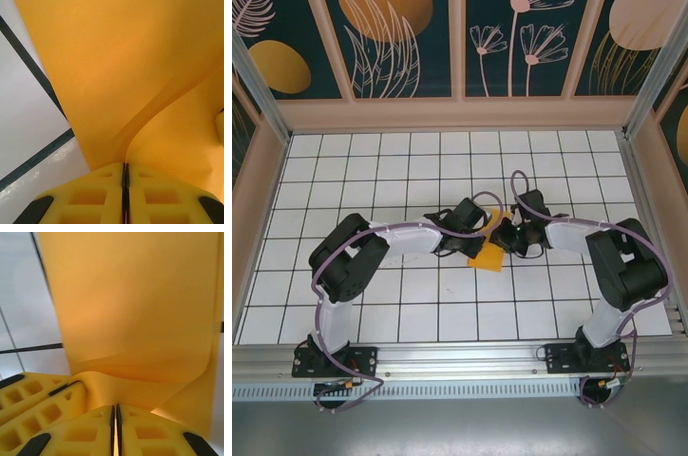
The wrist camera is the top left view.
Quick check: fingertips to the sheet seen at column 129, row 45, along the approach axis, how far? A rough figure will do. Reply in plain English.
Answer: The along-axis distance from the fingertips to the sheet seen at column 129, row 45 works out to 3 cm.
